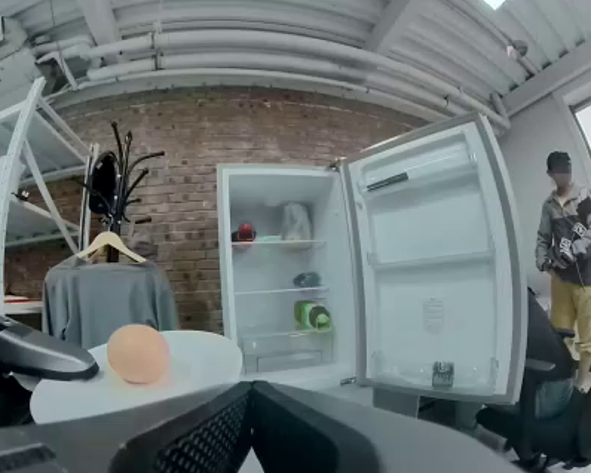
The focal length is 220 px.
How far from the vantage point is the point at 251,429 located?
3.23 inches

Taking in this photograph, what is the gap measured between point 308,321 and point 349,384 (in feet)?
0.961

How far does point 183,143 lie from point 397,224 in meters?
1.308

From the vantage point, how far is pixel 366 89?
1.653 meters

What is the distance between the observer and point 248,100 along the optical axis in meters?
1.512

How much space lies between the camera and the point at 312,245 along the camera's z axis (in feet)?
3.555

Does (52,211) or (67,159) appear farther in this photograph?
(67,159)

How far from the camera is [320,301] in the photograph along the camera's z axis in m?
1.013

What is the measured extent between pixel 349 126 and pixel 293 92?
488 millimetres

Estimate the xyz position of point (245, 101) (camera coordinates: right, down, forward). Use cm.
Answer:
(-31.7, -96.8, 150.2)

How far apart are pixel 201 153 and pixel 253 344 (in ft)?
3.848

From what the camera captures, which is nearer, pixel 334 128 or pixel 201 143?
pixel 201 143

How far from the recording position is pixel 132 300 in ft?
2.034

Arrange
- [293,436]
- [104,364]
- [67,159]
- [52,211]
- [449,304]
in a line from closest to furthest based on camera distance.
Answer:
[293,436] < [104,364] < [449,304] < [52,211] < [67,159]

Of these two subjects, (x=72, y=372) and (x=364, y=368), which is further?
(x=364, y=368)

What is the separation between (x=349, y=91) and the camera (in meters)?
1.709

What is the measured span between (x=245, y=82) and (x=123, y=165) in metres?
1.160

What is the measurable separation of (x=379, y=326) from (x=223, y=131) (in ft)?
4.657

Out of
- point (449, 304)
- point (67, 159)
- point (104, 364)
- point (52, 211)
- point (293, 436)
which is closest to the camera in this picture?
point (293, 436)

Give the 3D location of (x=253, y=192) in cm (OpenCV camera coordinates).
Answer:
(-16.7, -18.3, 90.7)

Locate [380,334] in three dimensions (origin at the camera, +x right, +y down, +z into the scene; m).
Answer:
(0.282, 0.301, 0.668)

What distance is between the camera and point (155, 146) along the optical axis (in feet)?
4.101

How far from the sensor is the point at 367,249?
0.732 m
